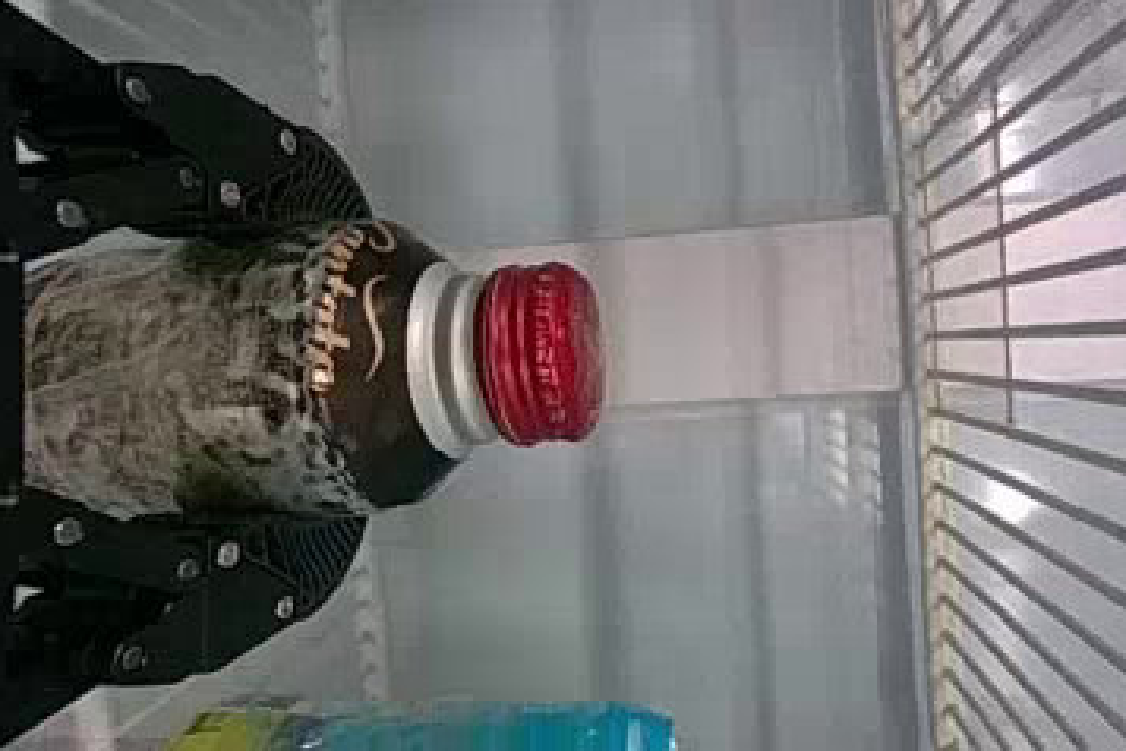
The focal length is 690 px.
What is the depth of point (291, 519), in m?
0.146
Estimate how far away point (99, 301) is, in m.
0.148
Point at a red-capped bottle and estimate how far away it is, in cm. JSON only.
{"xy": [282, 377], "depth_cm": 13.2}
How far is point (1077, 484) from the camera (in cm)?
32.2
